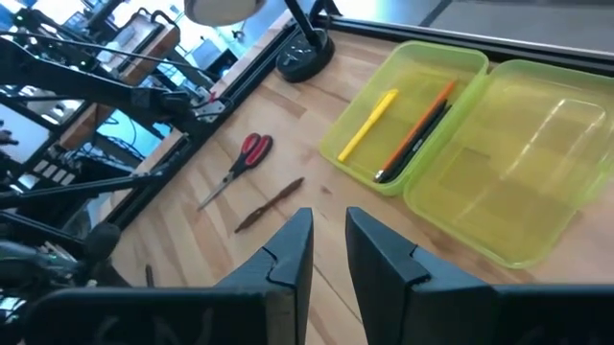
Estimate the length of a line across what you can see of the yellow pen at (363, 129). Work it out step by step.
Physical size ≈ 13.4 cm
Edge pixels: (340, 160), (394, 89)
Size in pixels = √((394 − 340)² + (160 − 89)²) = 89 px
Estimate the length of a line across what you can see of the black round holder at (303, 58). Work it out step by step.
Physical size ≈ 11.9 cm
Edge pixels: (280, 72), (330, 39)
Size in pixels = √((330 − 280)² + (72 − 39)²) = 60 px
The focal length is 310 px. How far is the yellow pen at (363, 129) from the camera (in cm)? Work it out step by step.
Depth = focal length × physical size ÷ size in pixels = 310 × 13.4 ÷ 89 = 46.7 cm
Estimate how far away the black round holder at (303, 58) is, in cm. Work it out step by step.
Depth = focal length × physical size ÷ size in pixels = 310 × 11.9 ÷ 60 = 61.5 cm
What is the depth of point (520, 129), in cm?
34.5
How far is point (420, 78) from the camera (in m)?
0.461
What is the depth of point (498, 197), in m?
0.321
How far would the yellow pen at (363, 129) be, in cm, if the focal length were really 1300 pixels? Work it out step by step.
Depth = focal length × physical size ÷ size in pixels = 1300 × 13.4 ÷ 89 = 195.7 cm
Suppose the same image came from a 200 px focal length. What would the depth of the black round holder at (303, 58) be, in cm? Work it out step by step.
Depth = focal length × physical size ÷ size in pixels = 200 × 11.9 ÷ 60 = 39.7 cm
